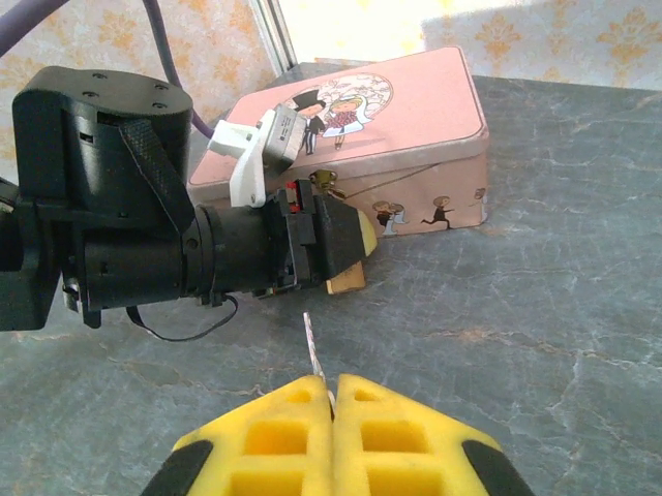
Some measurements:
Which is farther out, the point at (134, 96) or the point at (323, 295)? Tell me briefly. The more distant is the point at (323, 295).
How far is the point at (152, 354) from me, looking through this camera? Tell me briefly. Somewhere near 331 mm.
dist the point at (134, 96) to the point at (323, 295)? Tell me briefly. About 200 mm.
